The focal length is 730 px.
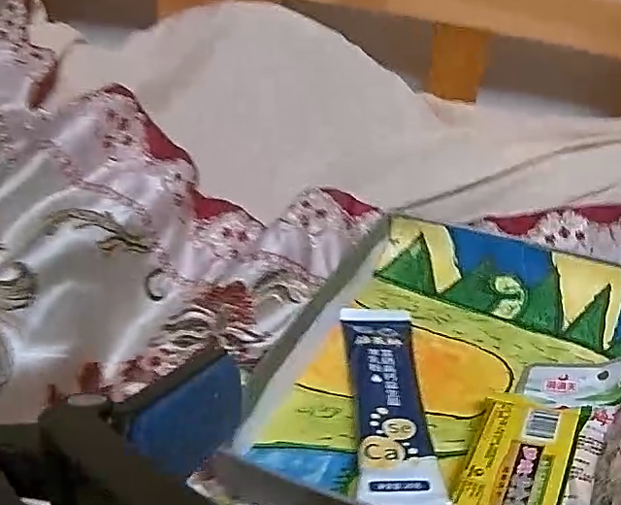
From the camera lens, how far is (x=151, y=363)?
0.399m

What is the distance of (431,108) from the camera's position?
23.32 inches

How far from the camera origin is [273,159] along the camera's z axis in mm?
545

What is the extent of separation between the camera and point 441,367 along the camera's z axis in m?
0.419

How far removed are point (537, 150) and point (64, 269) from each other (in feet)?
1.211

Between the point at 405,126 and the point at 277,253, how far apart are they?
0.549 ft

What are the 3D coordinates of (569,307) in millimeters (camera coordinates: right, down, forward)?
(170, 38, 454)

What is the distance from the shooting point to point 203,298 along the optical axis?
0.433 m

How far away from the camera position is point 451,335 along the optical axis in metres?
0.444

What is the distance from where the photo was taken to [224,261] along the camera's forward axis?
1.579ft

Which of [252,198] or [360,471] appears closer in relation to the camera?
[360,471]

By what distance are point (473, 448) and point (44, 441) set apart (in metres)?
0.278

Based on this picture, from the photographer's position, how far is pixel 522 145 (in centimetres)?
55.4

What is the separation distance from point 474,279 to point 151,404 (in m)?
0.391

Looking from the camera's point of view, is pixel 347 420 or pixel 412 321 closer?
pixel 347 420

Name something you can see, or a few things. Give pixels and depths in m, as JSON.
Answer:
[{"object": "painted board", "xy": [562, 293], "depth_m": 0.461}, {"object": "white pouch", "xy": [608, 421], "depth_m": 0.340}, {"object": "dark blue stick sachet", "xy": [391, 412], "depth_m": 0.369}, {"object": "glossy yellow packet", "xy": [519, 464], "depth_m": 0.325}]

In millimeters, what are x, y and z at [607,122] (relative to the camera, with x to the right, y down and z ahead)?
(255, -111, 576)

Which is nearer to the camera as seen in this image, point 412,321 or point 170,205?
point 412,321
